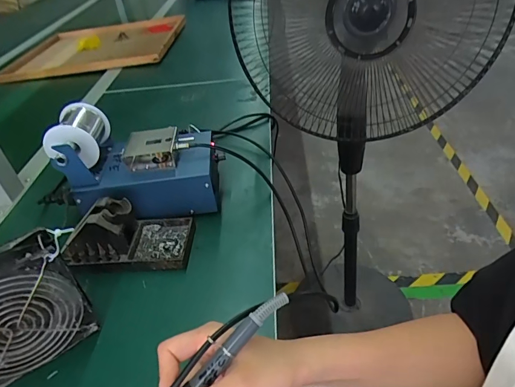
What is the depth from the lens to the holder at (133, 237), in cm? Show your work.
Edge pixels: (68, 236), (193, 236)
Physical span across the view ≈ 15.2 cm
Apparent span = 193 - 68 = 125 px
Focal length ≈ 390 px
Distance from the camera = focal length × physical span / apparent span = 390 × 15.2 / 125 = 47.4 cm
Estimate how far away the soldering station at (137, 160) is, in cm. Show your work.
Edge pixels: (42, 144), (224, 159)
Physical span across the view ≈ 24.6 cm
Apparent span = √((224 - 42)² + (159 - 144)²) = 183 px
Distance from the camera = focal length × physical span / apparent span = 390 × 24.6 / 183 = 52.4 cm
